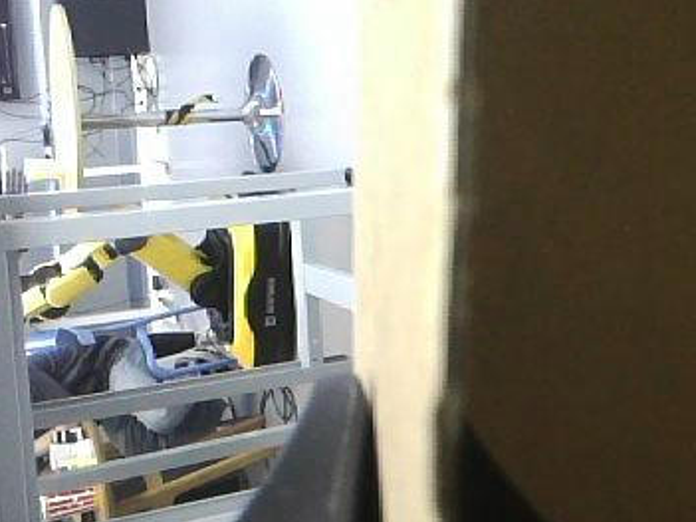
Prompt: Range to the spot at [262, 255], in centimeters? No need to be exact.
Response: 305 centimeters

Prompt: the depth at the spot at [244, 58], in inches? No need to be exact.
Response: 132 inches

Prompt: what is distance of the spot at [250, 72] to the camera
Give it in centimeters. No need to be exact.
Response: 329 centimeters

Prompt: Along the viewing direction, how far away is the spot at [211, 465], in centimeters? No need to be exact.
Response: 278 centimeters

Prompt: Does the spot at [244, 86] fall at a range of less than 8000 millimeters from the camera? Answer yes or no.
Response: Yes

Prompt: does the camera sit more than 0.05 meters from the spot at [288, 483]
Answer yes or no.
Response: Yes

